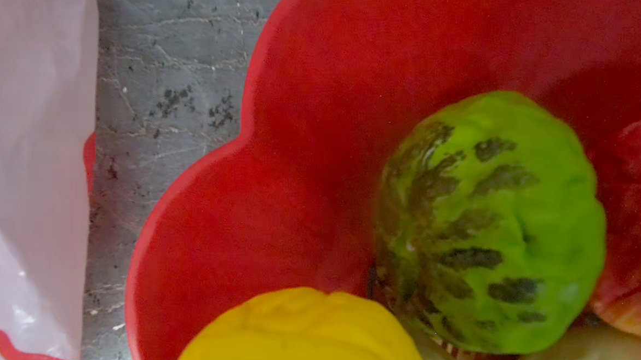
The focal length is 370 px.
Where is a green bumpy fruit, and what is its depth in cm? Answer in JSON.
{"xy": [489, 226], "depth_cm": 9.2}
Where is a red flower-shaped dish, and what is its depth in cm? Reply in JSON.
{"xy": [375, 44], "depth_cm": 12.0}
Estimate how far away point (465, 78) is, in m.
0.136
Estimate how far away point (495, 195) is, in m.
0.091
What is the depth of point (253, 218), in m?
0.125
